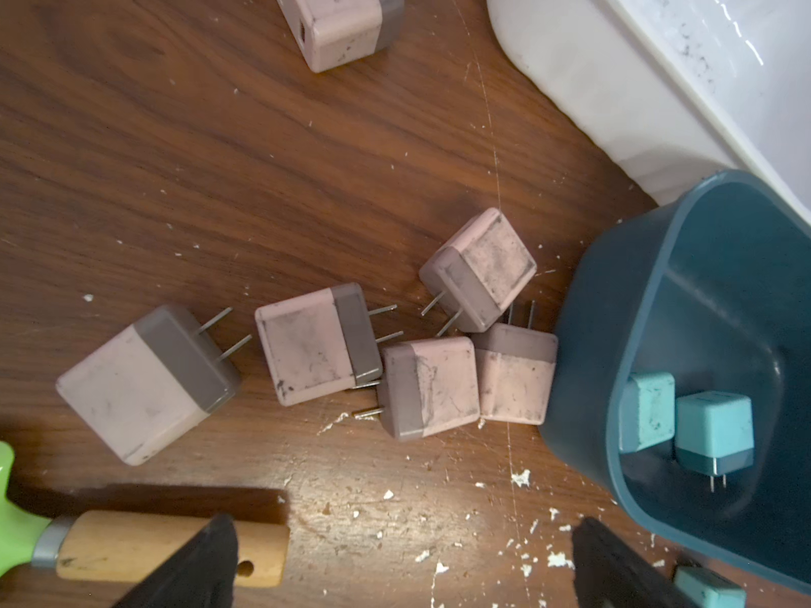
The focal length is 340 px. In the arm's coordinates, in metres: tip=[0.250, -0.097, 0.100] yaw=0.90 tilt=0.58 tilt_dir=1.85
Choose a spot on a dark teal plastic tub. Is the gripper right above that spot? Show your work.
Dark teal plastic tub: at (711, 292)
Spot straight below the gripper: (342, 428)
Error right in the image ~ 0.254 m
Error up in the image ~ 0.068 m
Image right, in the arm's axes = (cos(yaw), sin(yaw)) = (cos(0.90), sin(0.90)) = (0.622, 0.783)
Image up, in the arm's axes = (-sin(yaw), cos(yaw)) = (-0.783, 0.622)
Move = error right * image right + error up * image up = 0.254 * (0.622, 0.783) + 0.068 * (-0.783, 0.622) = (0.105, 0.241) m
Target = tip + move = (0.250, -0.097) + (0.105, 0.241) = (0.355, 0.144) m
Distance to move = sqrt(0.105**2 + 0.241**2) = 0.263 m
Lined up (within 0.02 m)? 0.263 >= 0.02, so no
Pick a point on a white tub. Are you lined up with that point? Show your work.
White tub: at (701, 87)
Spot straight below the gripper: (342, 428)
Error right in the image ~ 0.142 m
Error up in the image ~ 0.145 m
Image right, in the arm's axes = (cos(yaw), sin(yaw)) = (cos(0.90), sin(0.90)) = (0.622, 0.783)
Image up, in the arm's axes = (-sin(yaw), cos(yaw)) = (-0.783, 0.622)
Move = error right * image right + error up * image up = 0.142 * (0.622, 0.783) + 0.145 * (-0.783, 0.622) = (-0.025, 0.201) m
Target = tip + move = (0.250, -0.097) + (-0.025, 0.201) = (0.225, 0.104) m
Distance to move = sqrt((-0.025)**2 + 0.201**2) = 0.203 m
Lined up (within 0.02 m)? 0.203 >= 0.02, so no
